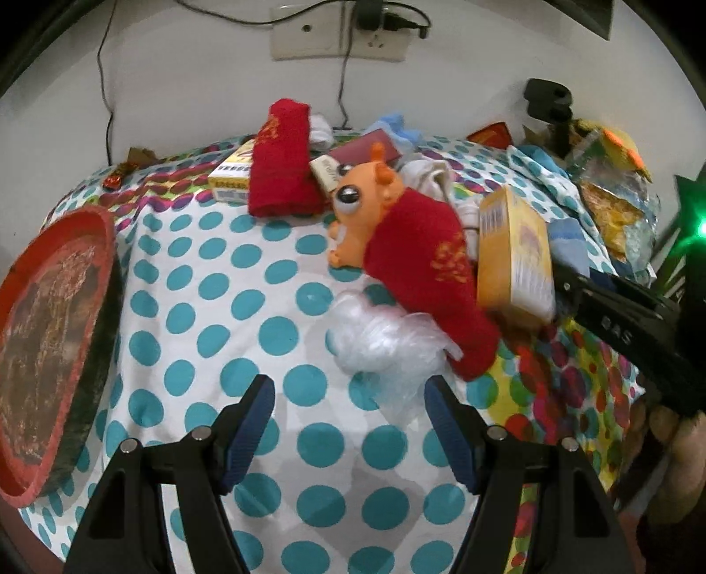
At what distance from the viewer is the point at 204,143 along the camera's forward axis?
30.6cm

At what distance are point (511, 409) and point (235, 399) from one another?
0.168m

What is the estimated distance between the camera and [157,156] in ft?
0.977

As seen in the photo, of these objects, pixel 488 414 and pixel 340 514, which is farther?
pixel 488 414

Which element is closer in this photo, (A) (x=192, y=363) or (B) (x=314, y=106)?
(A) (x=192, y=363)

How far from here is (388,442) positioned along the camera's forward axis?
131mm

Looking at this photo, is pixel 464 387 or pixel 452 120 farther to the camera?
pixel 452 120

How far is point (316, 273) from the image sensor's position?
7.42 inches

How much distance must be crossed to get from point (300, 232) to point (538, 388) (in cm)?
21.5

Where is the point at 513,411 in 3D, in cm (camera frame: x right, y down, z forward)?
(10.5, 6.8, 13.9)

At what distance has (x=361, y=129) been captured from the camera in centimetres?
33.7

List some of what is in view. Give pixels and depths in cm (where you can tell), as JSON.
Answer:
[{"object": "yellow box", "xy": [516, 256], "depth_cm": 13.1}, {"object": "orange toy", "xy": [362, 208], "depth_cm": 14.5}, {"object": "red tray", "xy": [49, 345]}, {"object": "clear plastic bag", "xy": [380, 340]}, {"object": "red sock", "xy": [428, 270], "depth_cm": 12.7}, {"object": "teal-dotted cloth", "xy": [230, 309], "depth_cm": 16.9}]

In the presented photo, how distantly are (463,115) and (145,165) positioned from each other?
50.1 cm

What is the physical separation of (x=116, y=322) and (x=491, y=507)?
0.742 feet

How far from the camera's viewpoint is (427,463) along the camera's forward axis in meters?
0.124

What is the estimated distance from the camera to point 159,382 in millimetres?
137

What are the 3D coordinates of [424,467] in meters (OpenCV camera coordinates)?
(0.041, 0.088, 0.123)

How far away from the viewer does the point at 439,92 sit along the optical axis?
0.951 feet
